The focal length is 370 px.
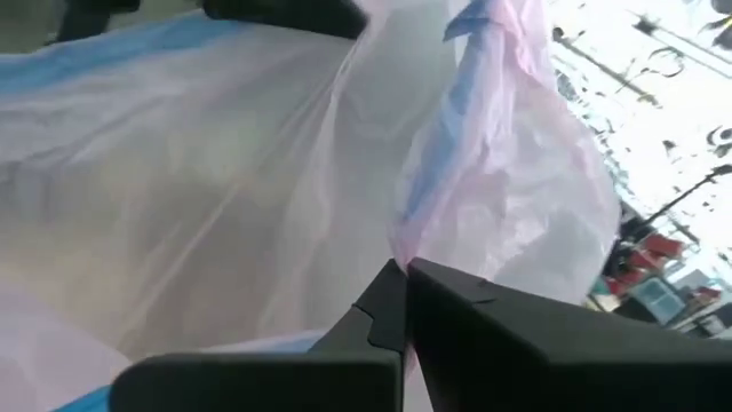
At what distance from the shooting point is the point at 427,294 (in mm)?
79

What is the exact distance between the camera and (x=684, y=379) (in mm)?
34

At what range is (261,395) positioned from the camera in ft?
0.118

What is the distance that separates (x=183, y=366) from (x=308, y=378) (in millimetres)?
12

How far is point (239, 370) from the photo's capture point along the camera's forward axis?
0.117ft

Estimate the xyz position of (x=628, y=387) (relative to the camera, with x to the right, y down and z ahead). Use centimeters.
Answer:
(2.4, 1.7, 3.4)

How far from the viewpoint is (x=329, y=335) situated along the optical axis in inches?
2.54

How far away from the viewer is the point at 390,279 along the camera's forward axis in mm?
88

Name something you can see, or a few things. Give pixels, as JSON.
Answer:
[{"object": "lilac film", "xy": [230, 172]}]

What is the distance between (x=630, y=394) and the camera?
0.034m

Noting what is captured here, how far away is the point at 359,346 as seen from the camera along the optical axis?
6.0 centimetres

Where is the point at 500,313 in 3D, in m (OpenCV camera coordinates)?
(0.021, 0.016, 0.058)
